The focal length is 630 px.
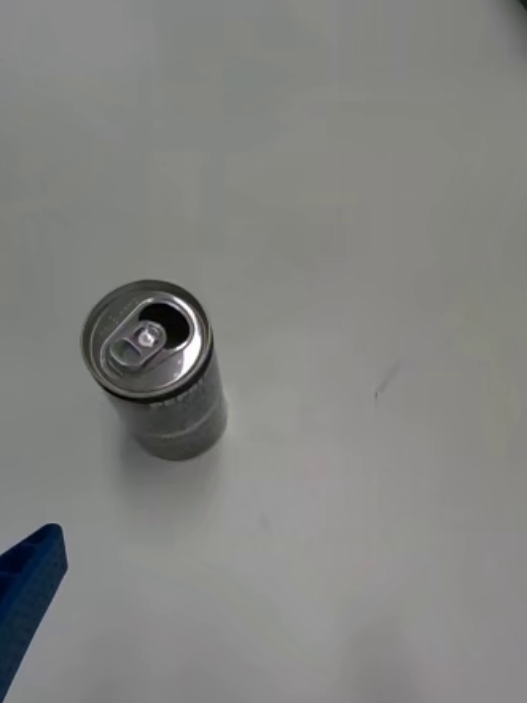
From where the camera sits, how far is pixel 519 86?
44.3 cm

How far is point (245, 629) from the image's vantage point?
29.3 centimetres

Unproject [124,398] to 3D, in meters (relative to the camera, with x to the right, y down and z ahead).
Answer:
(-0.052, 0.018, 0.241)

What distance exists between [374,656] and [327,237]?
23.5cm

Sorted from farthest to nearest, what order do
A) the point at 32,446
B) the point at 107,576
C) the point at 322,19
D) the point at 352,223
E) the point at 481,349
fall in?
the point at 322,19 > the point at 352,223 > the point at 481,349 > the point at 32,446 > the point at 107,576

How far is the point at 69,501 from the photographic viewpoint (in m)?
0.317

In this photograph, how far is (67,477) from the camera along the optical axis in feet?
1.056

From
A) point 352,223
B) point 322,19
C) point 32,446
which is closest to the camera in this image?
point 32,446

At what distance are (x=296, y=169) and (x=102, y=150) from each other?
4.96 inches

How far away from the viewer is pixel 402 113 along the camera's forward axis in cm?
43.0

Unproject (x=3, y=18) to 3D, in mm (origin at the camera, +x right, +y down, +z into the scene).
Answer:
(-187, -241, 460)

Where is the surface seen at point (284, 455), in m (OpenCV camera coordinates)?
(0.011, 0.055, 0.328)

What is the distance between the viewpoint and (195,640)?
290mm

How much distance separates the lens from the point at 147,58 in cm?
44.4

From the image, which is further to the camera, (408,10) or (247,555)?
(408,10)

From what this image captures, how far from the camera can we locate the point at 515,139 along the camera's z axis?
1.390 ft

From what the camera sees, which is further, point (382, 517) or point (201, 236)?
point (201, 236)

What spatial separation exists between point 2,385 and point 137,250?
10.9cm

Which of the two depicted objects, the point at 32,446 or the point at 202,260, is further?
the point at 202,260

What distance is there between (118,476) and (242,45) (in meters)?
0.318

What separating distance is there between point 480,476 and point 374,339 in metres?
0.095

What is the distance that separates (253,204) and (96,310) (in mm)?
170

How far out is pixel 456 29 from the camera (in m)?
0.466
